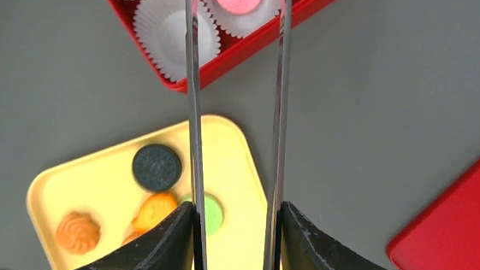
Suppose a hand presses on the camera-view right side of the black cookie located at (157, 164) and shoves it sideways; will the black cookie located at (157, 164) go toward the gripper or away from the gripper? away from the gripper
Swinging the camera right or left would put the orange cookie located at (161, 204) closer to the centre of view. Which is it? left
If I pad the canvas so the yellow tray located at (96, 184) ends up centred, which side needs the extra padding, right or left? left
